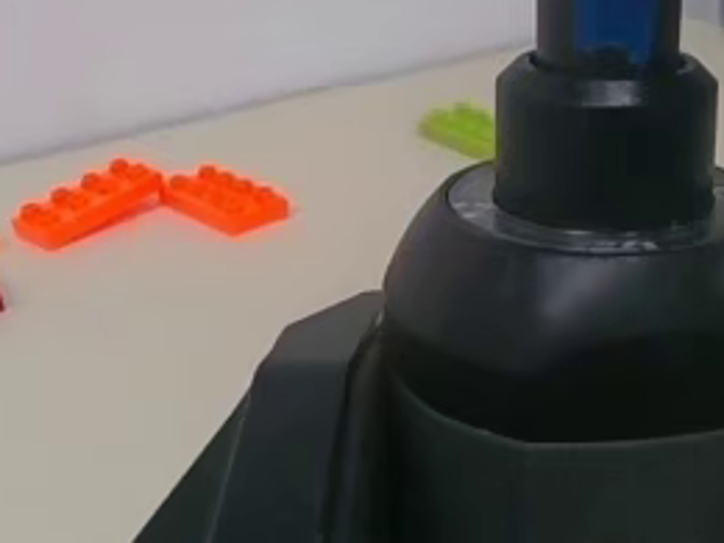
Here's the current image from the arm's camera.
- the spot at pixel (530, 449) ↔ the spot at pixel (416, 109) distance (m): 0.58
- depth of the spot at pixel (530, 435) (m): 0.07
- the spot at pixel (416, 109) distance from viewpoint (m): 0.64
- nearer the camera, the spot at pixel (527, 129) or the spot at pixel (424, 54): spot at pixel (527, 129)
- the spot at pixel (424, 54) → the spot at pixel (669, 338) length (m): 0.66
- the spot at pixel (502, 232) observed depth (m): 0.08
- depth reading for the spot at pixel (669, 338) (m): 0.07
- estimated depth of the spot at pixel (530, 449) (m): 0.07
